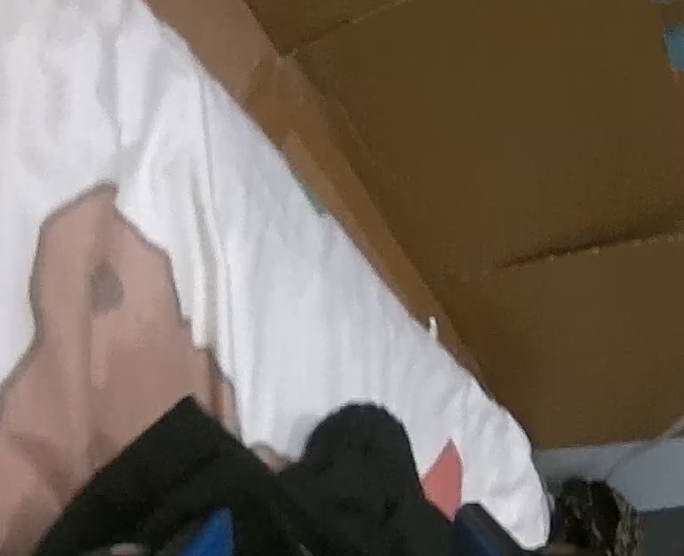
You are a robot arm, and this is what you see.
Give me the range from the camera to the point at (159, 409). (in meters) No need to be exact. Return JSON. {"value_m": 0.23}
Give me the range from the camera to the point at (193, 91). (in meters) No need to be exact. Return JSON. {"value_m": 0.27}
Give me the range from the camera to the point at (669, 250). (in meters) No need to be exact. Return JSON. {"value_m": 0.43}
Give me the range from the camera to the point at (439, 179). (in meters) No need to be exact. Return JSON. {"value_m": 0.45}
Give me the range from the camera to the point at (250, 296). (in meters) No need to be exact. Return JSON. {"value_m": 0.29}
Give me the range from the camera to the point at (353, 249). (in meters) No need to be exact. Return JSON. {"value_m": 0.39}
